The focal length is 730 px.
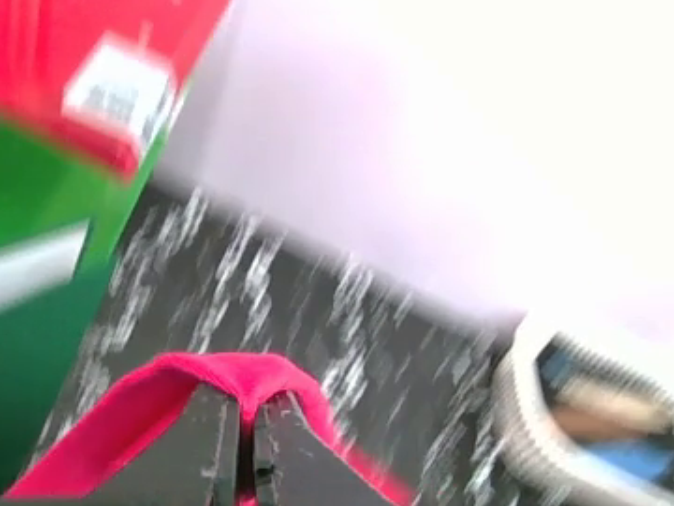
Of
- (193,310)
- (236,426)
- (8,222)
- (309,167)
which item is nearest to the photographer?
(236,426)

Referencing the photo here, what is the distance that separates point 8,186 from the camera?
1.776 feet

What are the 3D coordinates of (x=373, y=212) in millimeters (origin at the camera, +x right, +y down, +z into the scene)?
(45, -51, 956)

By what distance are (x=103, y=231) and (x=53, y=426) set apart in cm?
21.8

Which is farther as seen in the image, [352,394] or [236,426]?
[352,394]

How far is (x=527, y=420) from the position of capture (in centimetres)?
89.6

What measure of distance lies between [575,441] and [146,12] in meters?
0.743

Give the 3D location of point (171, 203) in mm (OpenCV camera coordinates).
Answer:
(-211, -63, 914)

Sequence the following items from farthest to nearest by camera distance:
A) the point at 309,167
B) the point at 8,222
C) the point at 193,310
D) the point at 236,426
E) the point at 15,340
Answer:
the point at 309,167
the point at 193,310
the point at 8,222
the point at 15,340
the point at 236,426

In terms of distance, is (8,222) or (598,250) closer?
(8,222)

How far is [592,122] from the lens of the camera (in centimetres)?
84.0

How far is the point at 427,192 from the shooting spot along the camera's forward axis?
0.927 meters

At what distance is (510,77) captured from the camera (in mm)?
813

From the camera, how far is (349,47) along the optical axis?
0.804 metres

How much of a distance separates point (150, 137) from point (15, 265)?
0.105m

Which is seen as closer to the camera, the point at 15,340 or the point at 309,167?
the point at 15,340

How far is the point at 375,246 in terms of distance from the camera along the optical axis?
0.997 metres

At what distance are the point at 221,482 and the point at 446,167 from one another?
32.87 inches

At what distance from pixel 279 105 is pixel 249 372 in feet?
2.468

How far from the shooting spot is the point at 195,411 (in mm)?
112

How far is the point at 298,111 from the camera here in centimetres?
86.5

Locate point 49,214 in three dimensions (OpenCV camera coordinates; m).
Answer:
(-0.220, -0.030, 0.543)

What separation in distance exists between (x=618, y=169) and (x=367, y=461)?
17.36 inches
